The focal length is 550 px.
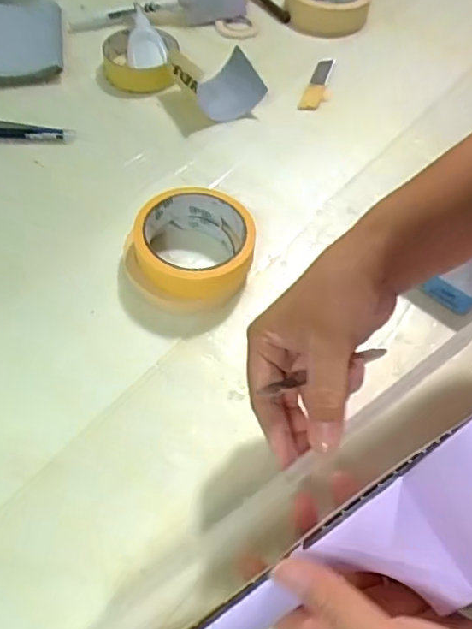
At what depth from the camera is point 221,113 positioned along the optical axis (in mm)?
561

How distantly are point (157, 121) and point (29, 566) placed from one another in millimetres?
419

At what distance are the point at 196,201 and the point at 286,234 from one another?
0.274ft

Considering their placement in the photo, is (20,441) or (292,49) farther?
(292,49)

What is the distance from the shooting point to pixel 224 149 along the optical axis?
53.9cm

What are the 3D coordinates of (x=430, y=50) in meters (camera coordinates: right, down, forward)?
(0.227, -0.307, 0.651)

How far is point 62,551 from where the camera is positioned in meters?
0.324

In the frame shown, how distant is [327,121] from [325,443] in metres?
0.400

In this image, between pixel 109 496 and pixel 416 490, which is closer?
pixel 416 490

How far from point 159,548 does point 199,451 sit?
0.220ft

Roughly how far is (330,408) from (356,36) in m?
0.540

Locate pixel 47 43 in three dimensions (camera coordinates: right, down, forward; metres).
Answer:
(-0.202, -0.289, 0.599)

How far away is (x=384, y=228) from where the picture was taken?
293mm

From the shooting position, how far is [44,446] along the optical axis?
0.364 meters

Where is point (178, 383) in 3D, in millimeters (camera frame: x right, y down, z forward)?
(-42, 50, 395)

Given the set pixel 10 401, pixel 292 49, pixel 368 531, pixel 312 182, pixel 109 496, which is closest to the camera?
pixel 368 531

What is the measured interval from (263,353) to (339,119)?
35.7cm

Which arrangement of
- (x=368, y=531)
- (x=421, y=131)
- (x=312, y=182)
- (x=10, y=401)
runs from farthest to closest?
(x=421, y=131) > (x=312, y=182) > (x=10, y=401) > (x=368, y=531)

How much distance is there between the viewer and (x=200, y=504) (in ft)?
1.141

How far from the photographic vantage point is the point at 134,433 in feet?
1.223

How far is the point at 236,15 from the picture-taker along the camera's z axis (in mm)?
663

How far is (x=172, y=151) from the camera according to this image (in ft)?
1.756

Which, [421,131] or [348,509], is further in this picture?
[421,131]
